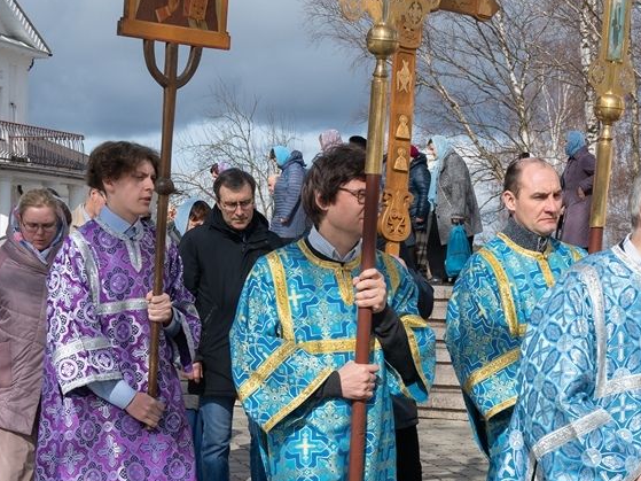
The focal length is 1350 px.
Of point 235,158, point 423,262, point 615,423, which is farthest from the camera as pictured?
point 235,158

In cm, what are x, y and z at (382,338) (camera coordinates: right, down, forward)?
(19, 31, 423)

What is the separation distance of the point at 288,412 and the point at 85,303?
124 cm

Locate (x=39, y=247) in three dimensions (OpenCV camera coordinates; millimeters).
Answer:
(-1304, 34, 6288)

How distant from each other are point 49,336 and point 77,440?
402 mm

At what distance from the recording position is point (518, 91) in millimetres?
26752

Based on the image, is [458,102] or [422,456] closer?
[422,456]

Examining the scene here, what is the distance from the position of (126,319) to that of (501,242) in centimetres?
144

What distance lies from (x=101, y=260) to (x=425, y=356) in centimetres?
139

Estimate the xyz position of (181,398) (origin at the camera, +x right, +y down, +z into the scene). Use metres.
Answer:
(-0.55, 0.62, 5.29)

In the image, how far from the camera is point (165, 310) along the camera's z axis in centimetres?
500

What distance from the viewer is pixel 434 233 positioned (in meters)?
15.7

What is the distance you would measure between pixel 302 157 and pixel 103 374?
909cm

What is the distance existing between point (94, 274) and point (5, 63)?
36303 mm

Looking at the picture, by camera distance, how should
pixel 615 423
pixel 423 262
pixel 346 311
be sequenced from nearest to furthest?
pixel 615 423, pixel 346 311, pixel 423 262

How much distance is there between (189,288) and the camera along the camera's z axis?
24.6 ft

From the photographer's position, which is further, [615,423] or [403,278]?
[403,278]

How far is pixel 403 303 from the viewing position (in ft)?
14.8

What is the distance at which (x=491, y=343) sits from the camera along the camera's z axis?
474 centimetres

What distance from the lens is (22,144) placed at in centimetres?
3782

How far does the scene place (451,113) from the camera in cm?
2786

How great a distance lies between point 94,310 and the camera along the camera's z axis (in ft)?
16.6

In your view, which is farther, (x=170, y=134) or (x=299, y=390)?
(x=170, y=134)
